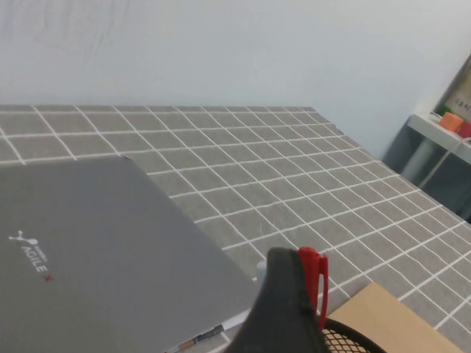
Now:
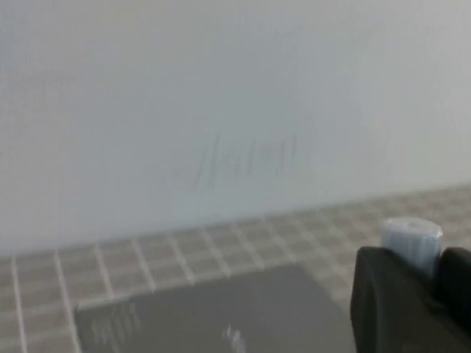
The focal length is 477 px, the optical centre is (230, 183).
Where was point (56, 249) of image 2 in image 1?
out of view
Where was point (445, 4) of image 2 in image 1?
out of view
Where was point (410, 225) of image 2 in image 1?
moved
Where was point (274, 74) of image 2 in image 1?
out of view
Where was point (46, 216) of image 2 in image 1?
out of view
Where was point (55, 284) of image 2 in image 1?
out of view
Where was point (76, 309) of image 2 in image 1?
out of view
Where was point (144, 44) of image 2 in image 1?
out of view
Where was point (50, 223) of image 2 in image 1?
out of view
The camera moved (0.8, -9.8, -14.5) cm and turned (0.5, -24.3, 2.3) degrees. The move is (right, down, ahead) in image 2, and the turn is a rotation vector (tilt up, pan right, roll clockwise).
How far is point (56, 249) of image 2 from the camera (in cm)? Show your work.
Same point in image 1: out of view, so can't triangulate
Depth by eye ≈ 56.8 cm
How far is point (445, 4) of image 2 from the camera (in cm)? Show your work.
Same point in image 1: out of view, so can't triangulate
Depth by eye ≈ 60.4 cm
